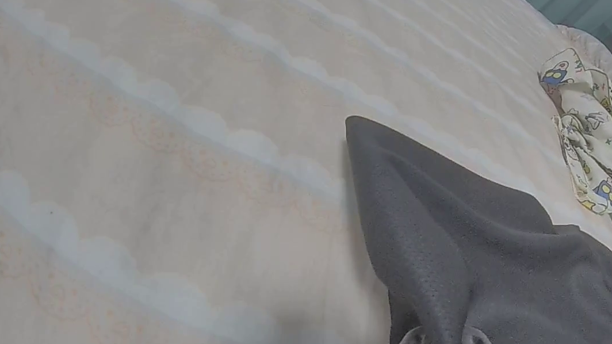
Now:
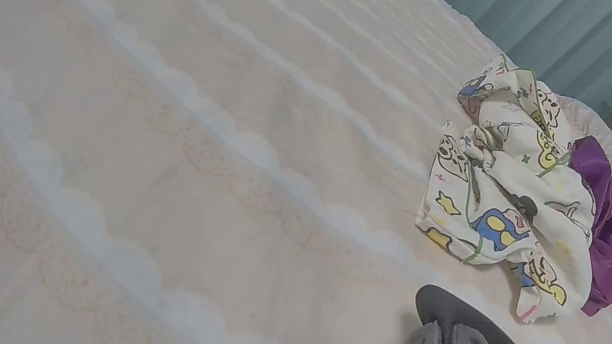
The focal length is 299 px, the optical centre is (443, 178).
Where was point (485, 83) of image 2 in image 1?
[568, 78]
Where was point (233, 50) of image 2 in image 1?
[469, 112]
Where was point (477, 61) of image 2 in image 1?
[519, 23]
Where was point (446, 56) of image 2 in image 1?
[510, 34]
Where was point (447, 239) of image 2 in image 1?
[592, 204]
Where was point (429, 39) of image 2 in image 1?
[494, 18]
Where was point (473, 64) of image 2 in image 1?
[520, 29]
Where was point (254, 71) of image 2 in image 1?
[487, 125]
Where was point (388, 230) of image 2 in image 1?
[573, 207]
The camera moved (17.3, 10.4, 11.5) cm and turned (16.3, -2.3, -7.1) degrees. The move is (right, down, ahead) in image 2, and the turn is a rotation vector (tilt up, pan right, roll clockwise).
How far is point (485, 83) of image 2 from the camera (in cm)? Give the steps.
In image 1: (568, 78)
Lens distortion: too large to triangulate
Depth by eye ≈ 33.4 cm
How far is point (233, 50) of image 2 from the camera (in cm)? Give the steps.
In image 1: (469, 112)
Lens distortion: too large to triangulate
Depth by eye ≈ 16.0 cm
